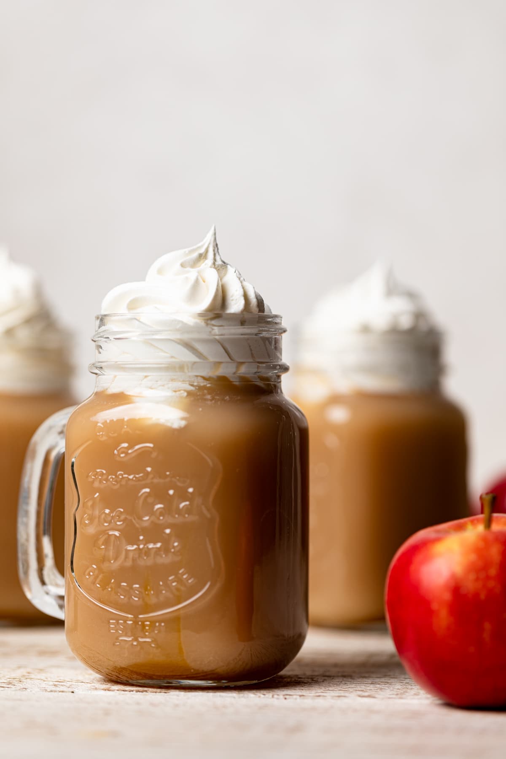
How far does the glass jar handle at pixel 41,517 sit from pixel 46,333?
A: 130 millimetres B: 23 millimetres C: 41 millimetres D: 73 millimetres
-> A
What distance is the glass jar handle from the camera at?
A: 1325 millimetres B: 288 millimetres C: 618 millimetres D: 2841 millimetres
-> C
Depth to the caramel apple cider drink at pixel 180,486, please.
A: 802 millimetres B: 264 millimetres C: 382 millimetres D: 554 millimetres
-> D
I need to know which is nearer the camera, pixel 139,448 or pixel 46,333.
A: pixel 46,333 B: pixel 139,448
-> B
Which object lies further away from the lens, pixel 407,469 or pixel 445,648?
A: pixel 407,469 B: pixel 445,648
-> A
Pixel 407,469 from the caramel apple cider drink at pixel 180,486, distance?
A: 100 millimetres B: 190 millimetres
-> B
